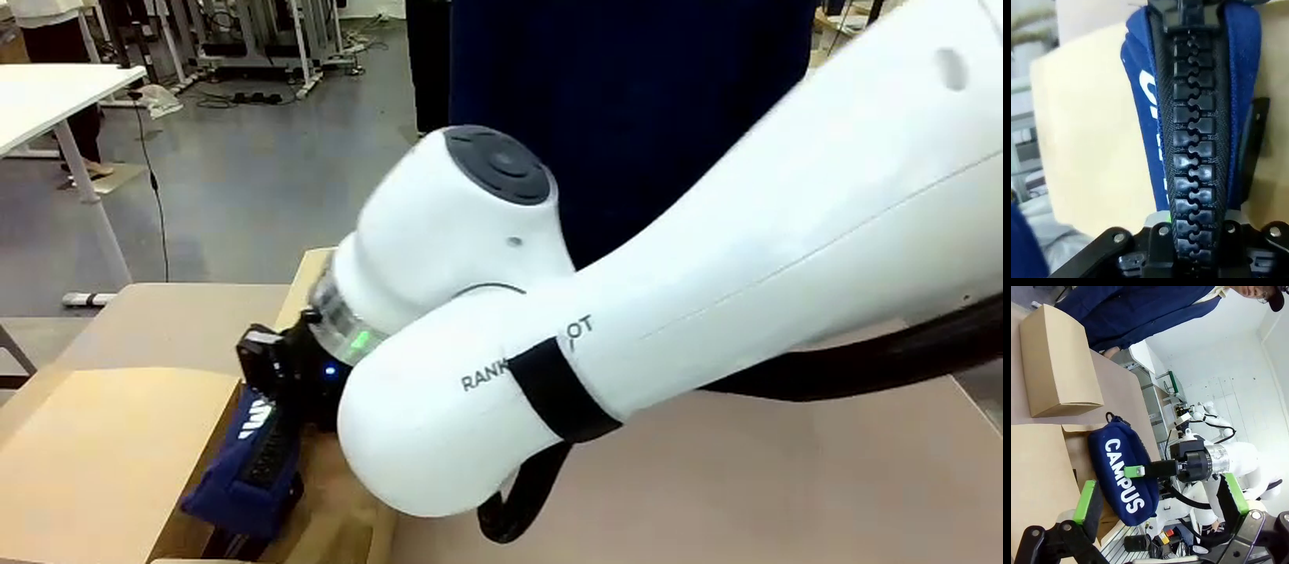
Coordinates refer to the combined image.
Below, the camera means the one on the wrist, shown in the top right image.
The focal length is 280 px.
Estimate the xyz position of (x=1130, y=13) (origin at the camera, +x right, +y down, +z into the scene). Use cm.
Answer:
(-3.0, -16.6, 34.9)

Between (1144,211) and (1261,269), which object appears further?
(1144,211)

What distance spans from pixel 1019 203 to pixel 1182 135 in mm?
1791

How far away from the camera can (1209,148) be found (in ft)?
0.28

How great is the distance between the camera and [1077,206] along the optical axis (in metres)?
0.35

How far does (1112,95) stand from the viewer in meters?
0.27

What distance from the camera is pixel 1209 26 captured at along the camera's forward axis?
0.286ft

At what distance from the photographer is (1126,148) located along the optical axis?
0.895 feet

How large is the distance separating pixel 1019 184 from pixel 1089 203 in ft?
4.95

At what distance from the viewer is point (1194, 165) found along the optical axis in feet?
0.28

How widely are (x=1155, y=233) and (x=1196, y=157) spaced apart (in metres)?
0.04

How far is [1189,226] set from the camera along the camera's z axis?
0.09 metres

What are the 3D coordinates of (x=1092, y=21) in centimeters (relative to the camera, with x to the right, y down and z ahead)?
(-9.4, -18.4, 41.2)

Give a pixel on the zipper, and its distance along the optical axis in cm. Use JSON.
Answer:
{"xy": [1191, 130], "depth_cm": 8.6}

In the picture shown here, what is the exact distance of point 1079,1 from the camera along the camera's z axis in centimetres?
42.5

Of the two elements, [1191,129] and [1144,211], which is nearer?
[1191,129]

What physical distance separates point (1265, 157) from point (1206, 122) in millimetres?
207

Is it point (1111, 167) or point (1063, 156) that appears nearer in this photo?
point (1111, 167)
